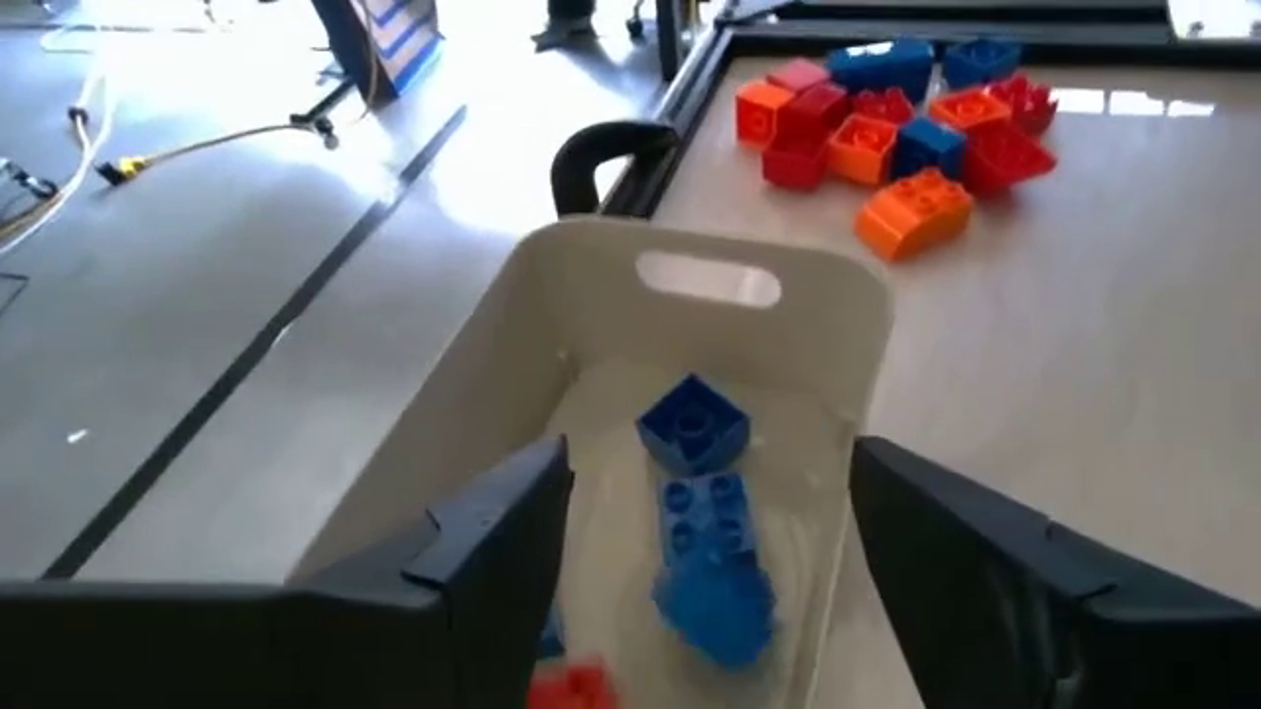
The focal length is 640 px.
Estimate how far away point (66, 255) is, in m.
2.036
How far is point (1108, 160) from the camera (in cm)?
35.2
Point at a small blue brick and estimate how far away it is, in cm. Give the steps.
Position in the image: (694, 426)
Edge pixels: (662, 464), (726, 400)
Size in the image = sqrt((726 - 662)^2 + (464 - 400)^2) = 91 px
True size: about 3.5 cm
Depth = focal length * true size / size in the image = 640 * 3.5 / 91 = 24.6 cm
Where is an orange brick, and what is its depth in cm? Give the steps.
Position in the image: (913, 217)
Edge pixels: (899, 180), (927, 247)
Size in the image = sqrt((927 - 899)^2 + (247 - 180)^2) = 73 px
True size: about 3.9 cm
Depth = focal length * true size / size in the image = 640 * 3.9 / 73 = 34.2 cm
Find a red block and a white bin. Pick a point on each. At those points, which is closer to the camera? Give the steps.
Red block: at (1005, 156), depth: about 33.9 cm
White bin: at (627, 304), depth: about 26.9 cm
Comparison: 26.9 < 33.9
Answer: white bin
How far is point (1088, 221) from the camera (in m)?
0.325
